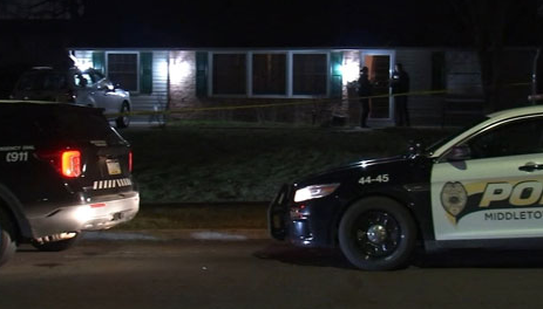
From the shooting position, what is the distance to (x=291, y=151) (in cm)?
1491

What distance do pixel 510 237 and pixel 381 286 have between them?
137 cm

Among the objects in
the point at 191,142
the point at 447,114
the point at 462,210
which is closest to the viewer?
the point at 462,210

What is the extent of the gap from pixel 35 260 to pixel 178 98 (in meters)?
15.8

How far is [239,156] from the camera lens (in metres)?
14.7

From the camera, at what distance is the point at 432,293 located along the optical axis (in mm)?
7247

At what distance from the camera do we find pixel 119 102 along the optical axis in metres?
22.7

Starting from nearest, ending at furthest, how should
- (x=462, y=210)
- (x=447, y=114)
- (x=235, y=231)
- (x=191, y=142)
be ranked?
1. (x=462, y=210)
2. (x=235, y=231)
3. (x=191, y=142)
4. (x=447, y=114)

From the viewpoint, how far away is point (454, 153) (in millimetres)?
7934

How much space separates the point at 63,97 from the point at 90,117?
11.5 m

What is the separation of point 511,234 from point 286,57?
16.6 m

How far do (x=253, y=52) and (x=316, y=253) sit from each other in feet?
50.2

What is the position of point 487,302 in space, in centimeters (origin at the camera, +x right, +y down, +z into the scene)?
(179, 123, 688)

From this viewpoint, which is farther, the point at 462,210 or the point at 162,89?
the point at 162,89

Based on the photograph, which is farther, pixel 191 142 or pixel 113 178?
pixel 191 142

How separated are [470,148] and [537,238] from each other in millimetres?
1056

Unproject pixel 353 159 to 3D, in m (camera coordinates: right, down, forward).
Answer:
(1.39, 0.09, 14.08)

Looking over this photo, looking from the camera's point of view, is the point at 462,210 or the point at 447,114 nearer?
the point at 462,210

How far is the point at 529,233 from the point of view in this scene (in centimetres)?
782

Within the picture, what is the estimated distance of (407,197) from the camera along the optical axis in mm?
7972

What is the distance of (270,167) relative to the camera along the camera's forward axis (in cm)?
1378

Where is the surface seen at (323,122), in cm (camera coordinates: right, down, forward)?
(141, -88, 2274)

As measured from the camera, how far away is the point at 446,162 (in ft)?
26.2
